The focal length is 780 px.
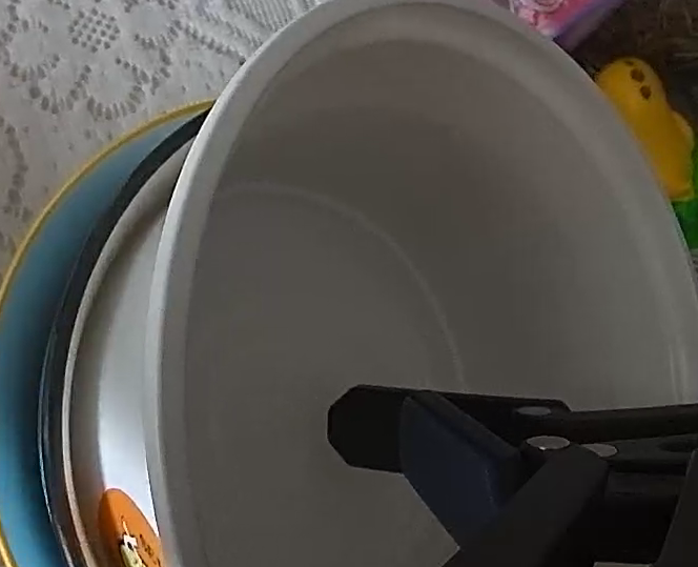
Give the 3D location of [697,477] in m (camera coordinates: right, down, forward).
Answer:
(0.044, 0.024, 0.089)

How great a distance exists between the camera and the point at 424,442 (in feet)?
0.422

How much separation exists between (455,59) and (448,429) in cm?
7.0

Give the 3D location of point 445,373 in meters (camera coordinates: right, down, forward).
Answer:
(0.023, 0.022, 0.187)

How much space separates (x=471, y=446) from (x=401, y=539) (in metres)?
0.066

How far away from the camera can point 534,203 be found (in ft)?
0.565

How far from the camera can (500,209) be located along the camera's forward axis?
174 millimetres

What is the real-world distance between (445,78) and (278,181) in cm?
3.9

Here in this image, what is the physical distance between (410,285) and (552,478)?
92 millimetres

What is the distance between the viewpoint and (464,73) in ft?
0.491

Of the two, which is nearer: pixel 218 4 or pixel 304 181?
pixel 304 181

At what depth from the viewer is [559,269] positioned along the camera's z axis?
17.6 centimetres

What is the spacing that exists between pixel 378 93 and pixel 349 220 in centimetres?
3.1

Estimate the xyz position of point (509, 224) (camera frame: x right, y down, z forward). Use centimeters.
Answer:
(3.7, -1.3, 17.6)

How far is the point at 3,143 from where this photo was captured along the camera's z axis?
21.7cm

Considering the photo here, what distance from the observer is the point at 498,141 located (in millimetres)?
163

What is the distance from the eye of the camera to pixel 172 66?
25.3 cm

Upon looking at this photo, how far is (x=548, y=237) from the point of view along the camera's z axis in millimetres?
175

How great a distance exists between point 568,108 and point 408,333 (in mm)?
61
